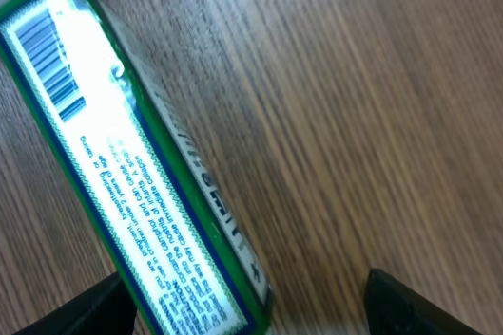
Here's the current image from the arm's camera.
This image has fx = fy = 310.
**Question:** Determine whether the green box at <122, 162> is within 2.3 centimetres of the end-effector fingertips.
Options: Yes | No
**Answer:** No

